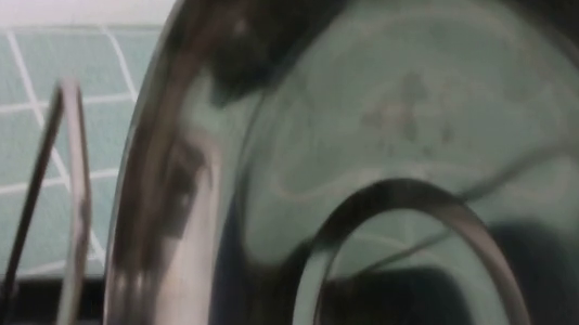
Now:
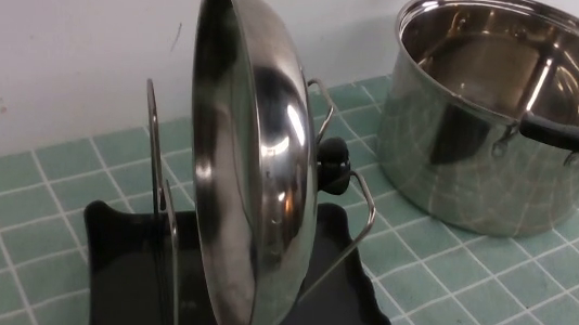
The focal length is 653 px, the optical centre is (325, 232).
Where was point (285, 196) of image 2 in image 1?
out of view
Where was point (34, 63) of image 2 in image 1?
out of view
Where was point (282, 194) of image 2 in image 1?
out of view
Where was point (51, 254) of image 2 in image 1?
out of view
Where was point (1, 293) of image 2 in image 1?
out of view
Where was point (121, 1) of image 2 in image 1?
out of view
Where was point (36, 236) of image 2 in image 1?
out of view
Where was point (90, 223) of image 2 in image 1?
out of view
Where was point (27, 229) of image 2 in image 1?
out of view
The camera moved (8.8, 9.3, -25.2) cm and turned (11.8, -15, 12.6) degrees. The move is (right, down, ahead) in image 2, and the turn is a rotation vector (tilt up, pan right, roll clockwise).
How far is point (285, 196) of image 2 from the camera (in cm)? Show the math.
In image 1: out of view, so can't triangulate
Depth ≈ 34.2 cm
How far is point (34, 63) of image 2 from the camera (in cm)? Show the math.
In image 1: out of view, so can't triangulate
Depth ≈ 54.1 cm
